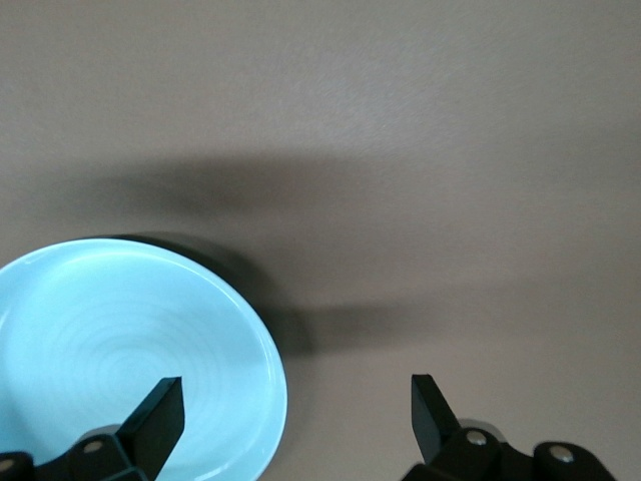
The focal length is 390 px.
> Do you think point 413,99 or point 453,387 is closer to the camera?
Point 413,99.
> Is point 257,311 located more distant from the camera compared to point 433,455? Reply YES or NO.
YES.
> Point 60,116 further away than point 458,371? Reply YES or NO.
NO.
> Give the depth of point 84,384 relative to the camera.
0.228 m.
